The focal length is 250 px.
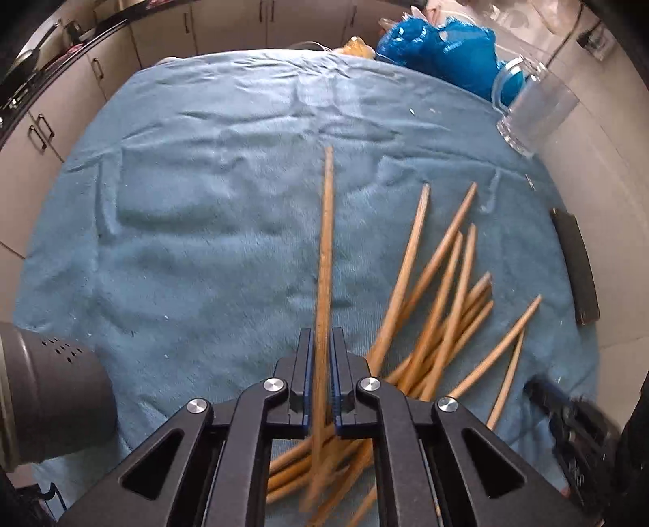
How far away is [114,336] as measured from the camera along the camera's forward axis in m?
0.116

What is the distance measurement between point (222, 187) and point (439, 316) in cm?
17.4

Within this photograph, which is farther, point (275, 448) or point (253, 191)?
point (253, 191)

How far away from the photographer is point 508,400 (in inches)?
5.45

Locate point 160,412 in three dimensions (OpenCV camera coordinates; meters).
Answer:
(-0.097, 0.085, 0.107)

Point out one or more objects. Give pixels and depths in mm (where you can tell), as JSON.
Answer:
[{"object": "glass mug", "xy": [535, 113]}, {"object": "blue towel", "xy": [202, 202], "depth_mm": 156}, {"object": "flat black slab", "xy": [575, 264]}, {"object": "grey cylinder", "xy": [48, 389]}, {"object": "blue plastic bag", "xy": [438, 48]}]

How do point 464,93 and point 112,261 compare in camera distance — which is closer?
point 112,261

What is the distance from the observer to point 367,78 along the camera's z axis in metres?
0.247

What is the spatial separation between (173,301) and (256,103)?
0.654 ft

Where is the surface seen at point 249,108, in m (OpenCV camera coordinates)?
(-0.070, -0.158, 0.197)

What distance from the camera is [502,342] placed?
0.501ft

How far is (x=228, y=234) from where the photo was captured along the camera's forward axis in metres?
0.152

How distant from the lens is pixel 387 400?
0.236 ft

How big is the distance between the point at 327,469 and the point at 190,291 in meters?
0.131

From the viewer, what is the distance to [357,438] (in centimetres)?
6.9

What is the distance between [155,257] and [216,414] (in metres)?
0.118

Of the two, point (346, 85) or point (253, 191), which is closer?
point (253, 191)

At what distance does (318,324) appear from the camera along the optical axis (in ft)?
0.447
